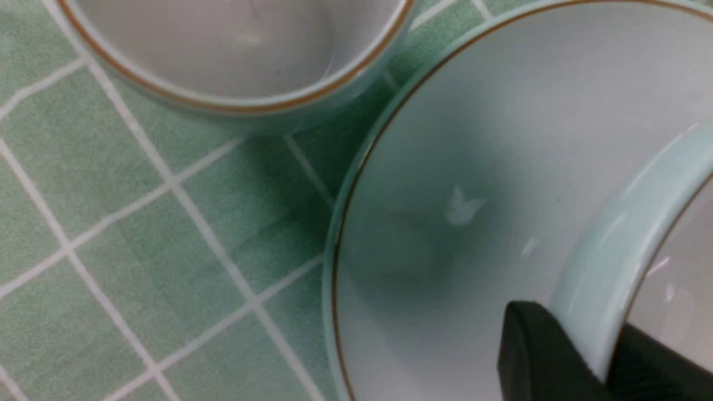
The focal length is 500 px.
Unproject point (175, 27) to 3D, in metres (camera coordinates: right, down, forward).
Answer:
(-0.062, -0.060, 0.165)

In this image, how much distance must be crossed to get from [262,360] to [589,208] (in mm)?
118

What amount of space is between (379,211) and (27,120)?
11.7 cm

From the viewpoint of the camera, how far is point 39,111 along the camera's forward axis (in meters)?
0.163

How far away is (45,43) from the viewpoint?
16.3cm

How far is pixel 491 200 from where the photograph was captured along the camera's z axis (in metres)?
0.163

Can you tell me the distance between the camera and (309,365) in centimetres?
16.7

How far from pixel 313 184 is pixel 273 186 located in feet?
0.044

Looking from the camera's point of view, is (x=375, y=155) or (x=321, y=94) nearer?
(x=321, y=94)

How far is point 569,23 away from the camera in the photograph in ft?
0.502

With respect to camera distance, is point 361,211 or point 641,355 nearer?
point 641,355

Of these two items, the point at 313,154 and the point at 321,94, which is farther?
the point at 313,154

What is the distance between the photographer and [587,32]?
15.5 cm

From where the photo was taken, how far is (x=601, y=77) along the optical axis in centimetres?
15.9

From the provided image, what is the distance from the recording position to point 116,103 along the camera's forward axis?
0.165 m

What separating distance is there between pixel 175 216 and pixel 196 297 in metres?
0.027

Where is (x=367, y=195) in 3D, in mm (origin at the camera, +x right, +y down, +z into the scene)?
(0, -4, 153)

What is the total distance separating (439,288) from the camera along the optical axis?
0.162m

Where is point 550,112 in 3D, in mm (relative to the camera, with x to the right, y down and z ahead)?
(59, -31, 161)

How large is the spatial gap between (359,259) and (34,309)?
10.6 centimetres

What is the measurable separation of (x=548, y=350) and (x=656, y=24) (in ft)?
0.381
